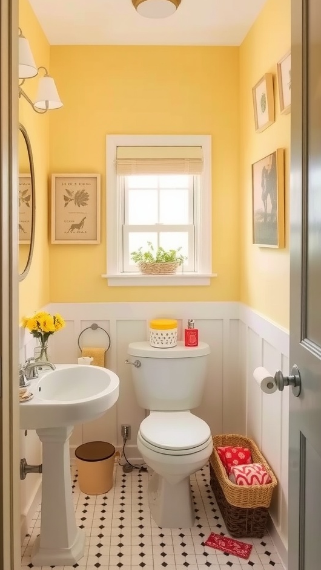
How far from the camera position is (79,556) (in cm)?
214

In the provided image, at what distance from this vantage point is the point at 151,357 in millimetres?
2749

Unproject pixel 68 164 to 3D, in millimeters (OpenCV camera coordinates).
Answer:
(-573, -748, 2918)

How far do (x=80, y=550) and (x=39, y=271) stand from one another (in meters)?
1.43

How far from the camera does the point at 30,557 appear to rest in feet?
7.05

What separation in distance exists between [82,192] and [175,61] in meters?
0.99

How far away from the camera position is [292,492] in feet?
4.27

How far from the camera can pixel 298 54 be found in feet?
4.01

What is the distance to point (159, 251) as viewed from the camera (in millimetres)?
2984

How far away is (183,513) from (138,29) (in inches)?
103

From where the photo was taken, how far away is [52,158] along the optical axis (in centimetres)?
291

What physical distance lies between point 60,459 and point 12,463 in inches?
42.9

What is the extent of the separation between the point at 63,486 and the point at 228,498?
781 mm

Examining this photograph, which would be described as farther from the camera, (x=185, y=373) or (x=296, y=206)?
(x=185, y=373)

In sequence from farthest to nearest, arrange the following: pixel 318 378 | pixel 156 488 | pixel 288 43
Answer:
pixel 156 488, pixel 288 43, pixel 318 378

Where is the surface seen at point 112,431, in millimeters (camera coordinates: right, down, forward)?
(-303, 934, 3022)

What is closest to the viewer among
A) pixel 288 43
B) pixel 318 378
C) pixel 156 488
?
pixel 318 378

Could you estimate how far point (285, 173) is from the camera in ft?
6.93

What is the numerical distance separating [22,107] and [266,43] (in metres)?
1.25

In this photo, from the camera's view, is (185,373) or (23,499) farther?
(185,373)

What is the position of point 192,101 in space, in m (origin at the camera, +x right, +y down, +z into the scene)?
(0.20, -1.14, 2.92)

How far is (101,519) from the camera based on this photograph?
243cm
